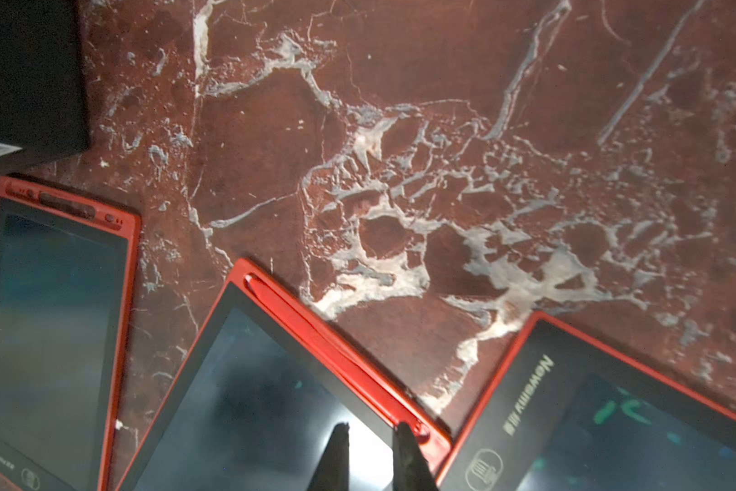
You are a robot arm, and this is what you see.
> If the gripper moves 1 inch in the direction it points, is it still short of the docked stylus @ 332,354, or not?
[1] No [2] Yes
2
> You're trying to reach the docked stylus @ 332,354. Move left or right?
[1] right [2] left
2
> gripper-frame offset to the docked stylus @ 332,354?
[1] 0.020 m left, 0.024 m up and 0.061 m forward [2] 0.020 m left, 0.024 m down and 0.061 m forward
2
